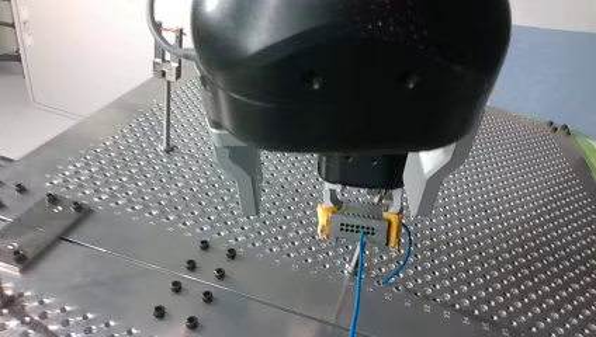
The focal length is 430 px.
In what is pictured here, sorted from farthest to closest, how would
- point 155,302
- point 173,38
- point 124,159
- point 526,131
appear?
point 526,131 > point 124,159 > point 173,38 > point 155,302

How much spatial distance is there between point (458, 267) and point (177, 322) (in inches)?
12.49

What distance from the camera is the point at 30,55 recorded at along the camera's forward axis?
68.25 inches

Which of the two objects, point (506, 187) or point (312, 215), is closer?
point (312, 215)

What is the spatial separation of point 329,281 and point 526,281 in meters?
0.240

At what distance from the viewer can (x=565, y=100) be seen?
1.092 metres

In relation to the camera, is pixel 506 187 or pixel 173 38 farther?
pixel 506 187

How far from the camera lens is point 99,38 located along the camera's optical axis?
5.312ft

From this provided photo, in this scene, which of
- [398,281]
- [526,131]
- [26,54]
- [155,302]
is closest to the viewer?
[155,302]

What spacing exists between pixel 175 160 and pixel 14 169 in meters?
0.178

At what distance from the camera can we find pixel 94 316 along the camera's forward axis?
35.8cm

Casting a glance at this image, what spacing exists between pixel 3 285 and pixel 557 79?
119.4cm

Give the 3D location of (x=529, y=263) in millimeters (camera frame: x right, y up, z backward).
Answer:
(279, -100, -528)

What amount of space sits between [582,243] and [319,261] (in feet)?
1.257

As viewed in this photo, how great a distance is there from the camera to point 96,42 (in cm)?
163.1

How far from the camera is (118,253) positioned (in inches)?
16.47

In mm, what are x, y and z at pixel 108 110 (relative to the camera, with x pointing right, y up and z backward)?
(-290, 107, -641)

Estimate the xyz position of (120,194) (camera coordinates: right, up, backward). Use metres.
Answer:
(-0.209, -0.015, -0.491)

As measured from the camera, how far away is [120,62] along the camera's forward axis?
165.3cm

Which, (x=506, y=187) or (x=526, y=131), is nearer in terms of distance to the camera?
(x=506, y=187)

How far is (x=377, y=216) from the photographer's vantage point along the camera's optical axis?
1.296 feet

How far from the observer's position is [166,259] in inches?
16.70

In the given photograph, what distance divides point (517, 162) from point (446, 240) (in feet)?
1.047
